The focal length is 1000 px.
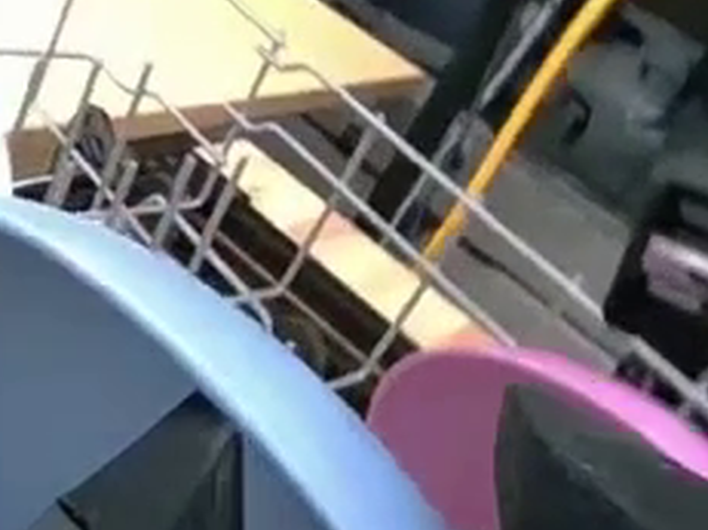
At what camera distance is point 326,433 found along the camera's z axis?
0.324ft

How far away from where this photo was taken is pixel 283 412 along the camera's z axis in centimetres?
9.7

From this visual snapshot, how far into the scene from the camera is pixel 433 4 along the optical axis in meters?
2.707

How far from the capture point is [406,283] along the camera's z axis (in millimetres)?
690

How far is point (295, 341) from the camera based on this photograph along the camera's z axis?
1.855 ft

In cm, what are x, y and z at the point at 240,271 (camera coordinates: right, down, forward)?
(-7.1, 0.4, 60.2)

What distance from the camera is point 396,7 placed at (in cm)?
278.2

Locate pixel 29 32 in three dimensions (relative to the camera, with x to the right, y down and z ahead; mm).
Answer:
(-254, -181, 750)

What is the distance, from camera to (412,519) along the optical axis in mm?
99

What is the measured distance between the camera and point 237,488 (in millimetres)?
90

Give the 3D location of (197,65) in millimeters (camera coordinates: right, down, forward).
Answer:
(-138, -174, 856)

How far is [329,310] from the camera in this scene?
0.615 metres
